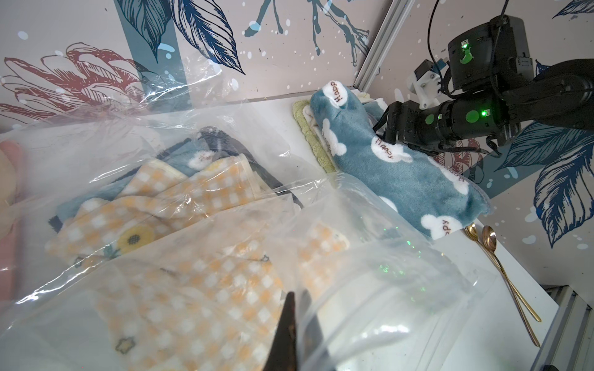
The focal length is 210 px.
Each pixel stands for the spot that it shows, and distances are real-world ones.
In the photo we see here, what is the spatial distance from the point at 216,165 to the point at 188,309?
0.175 m

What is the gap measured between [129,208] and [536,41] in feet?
2.495

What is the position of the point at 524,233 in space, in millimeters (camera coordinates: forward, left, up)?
(508, -562, -119)

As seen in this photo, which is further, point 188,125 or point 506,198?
point 506,198

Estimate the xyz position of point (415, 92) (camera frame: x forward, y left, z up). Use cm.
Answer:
(36.4, -21.0, 14.6)

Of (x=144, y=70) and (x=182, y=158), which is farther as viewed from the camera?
(x=144, y=70)

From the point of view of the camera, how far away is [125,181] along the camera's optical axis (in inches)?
11.58

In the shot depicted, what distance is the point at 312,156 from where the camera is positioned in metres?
0.477

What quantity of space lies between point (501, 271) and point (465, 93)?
15.76 inches

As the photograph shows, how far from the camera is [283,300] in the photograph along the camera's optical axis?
260mm

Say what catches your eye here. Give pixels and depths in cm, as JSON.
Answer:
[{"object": "green-edged cloth", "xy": [308, 128], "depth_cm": 49.3}]

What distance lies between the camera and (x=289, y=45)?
533 millimetres

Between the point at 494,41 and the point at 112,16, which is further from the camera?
the point at 112,16

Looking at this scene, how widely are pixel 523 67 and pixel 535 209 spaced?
441mm

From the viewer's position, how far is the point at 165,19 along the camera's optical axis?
0.375m

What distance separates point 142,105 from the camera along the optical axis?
0.432 metres

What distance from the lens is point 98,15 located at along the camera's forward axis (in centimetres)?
32.9

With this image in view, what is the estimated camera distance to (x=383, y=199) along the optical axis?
0.374 meters
